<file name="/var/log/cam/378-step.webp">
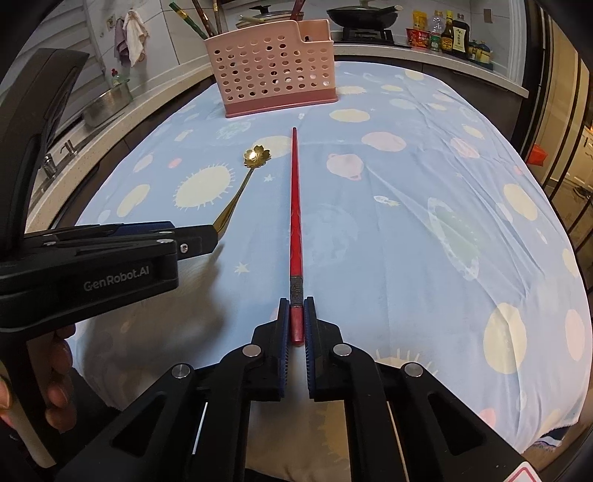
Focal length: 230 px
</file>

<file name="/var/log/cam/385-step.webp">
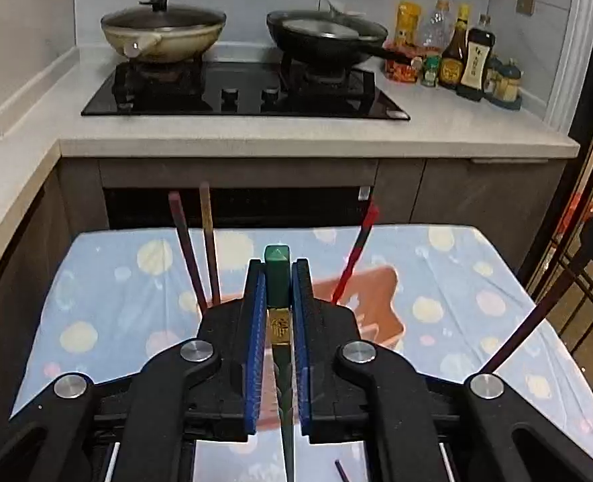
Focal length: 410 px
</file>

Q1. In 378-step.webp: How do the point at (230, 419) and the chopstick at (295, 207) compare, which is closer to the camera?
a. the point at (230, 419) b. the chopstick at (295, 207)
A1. a.

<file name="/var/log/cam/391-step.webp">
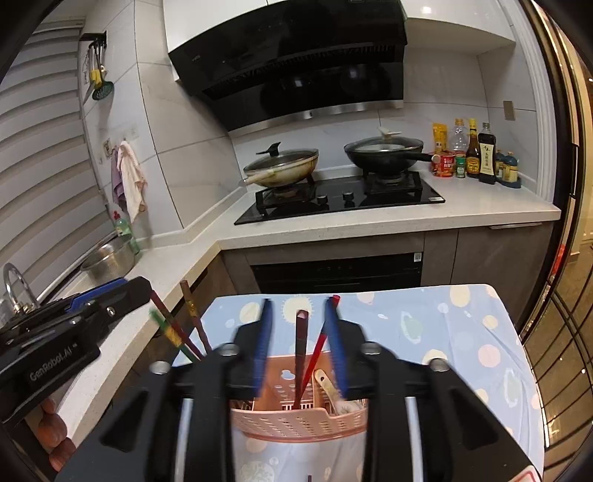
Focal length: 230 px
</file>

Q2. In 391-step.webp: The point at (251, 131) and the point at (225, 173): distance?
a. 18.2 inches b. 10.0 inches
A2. b.

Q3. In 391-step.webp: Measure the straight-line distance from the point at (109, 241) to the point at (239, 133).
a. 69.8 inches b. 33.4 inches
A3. b.

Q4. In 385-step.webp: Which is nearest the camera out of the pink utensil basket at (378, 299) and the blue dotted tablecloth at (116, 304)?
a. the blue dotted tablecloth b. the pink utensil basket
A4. b.

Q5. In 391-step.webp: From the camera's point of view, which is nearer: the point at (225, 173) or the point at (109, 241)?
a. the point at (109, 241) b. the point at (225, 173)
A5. a.

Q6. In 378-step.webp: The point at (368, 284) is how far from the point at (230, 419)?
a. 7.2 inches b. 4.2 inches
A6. b.

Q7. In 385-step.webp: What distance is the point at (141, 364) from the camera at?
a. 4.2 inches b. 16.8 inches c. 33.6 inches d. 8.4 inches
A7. b.

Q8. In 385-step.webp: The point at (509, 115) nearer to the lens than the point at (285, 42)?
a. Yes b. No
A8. b.

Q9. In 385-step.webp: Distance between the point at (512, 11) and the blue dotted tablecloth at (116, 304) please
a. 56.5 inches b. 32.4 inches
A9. a.

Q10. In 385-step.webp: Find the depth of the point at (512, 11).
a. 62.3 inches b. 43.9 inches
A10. b.

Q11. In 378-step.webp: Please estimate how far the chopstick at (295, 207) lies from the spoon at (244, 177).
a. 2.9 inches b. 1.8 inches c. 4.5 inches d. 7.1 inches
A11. a.

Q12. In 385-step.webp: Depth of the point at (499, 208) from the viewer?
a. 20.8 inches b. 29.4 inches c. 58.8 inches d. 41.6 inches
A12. d.

